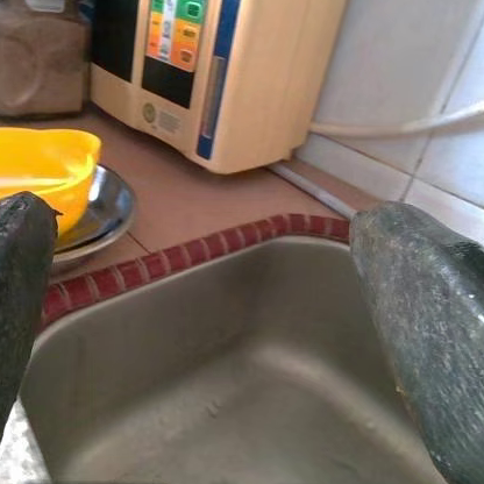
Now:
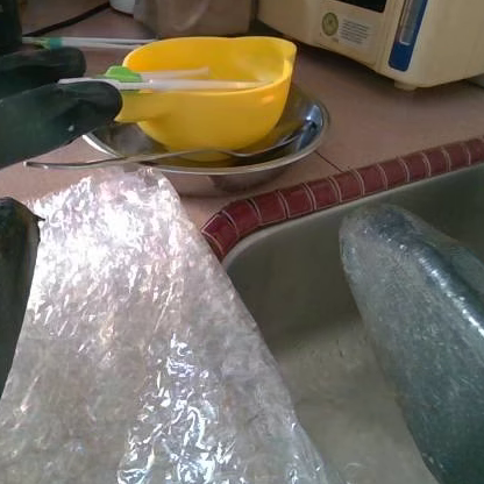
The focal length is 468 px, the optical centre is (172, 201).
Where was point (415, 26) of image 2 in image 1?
[214, 123]
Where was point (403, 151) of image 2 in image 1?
[204, 232]
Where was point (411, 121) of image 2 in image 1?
[215, 203]
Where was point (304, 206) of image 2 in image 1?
[112, 288]
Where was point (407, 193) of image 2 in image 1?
[209, 269]
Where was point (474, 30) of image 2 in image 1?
[260, 129]
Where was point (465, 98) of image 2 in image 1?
[260, 182]
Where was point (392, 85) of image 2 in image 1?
[202, 170]
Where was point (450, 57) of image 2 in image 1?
[244, 150]
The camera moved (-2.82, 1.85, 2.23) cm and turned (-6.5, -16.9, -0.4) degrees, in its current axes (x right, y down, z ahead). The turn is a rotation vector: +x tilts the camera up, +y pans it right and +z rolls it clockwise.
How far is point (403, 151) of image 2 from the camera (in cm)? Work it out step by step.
In image 1: (204, 232)
Lens distortion: small
Corrected for the turn = (204, 232) rotated by (6.5, 16.9, 0.4) degrees = (350, 179)
Disparity in x = 350 - 403 = -53 px
Pixels from centre = 350 - 172 = 178 px
Depth = (focal length * move right - pixels from centre * move ahead) / disparity = (468 * (-2.82) - 178 * 2.23) / (-53) = (-1319.76 - 396.94) / (-53) = -1716.7 / (-53) = 32.4 cm
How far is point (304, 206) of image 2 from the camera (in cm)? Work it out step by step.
In image 1: (112, 288)
Lens distortion: small
Corrected for the turn = (112, 288) rotated by (6.5, 16.9, 0.4) degrees = (251, 234)
Disparity in x = 251 - 304 = -53 px
Pixels from centre = 251 - 172 = 79 px
Depth = (focal length * move right - pixels from centre * move ahead) / disparity = (468 * (-2.82) - 79 * 2.23) / (-53) = (-1319.76 - 176.17) / (-53) = -1495.93 / (-53) = 28.2 cm
